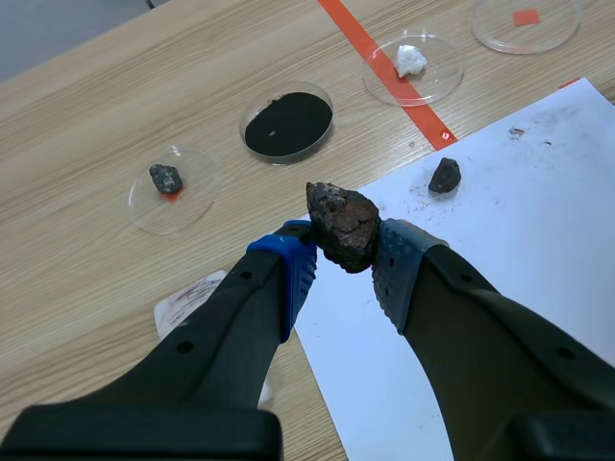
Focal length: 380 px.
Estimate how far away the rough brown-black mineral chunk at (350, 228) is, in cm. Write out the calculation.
True span ≈ 2.4 cm
Edge pixels: (313, 228), (378, 228)
Apparent span = 378 − 313 = 65 px
Depth = focal length × true span ÷ apparent span = 380 × 2.4 ÷ 65 = 14.0 cm
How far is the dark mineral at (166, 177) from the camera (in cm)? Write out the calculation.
True span ≈ 2.8 cm
Edge pixels: (160, 164), (173, 194)
Apparent span = √((173 − 160)² + (194 − 164)²) = 33 px
Depth = focal length × true span ÷ apparent span = 380 × 2.8 ÷ 33 = 32.2 cm
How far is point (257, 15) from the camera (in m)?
0.44
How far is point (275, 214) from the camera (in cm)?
31.6
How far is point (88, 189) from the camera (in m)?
0.38
